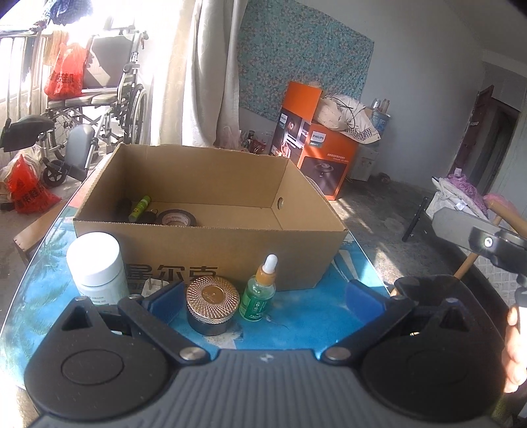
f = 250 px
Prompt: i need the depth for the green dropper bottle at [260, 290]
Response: about 0.27 metres

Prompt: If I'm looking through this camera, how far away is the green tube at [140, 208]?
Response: about 0.39 metres

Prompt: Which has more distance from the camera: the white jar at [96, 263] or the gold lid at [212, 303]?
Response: the gold lid

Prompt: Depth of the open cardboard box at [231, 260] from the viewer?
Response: about 0.28 metres

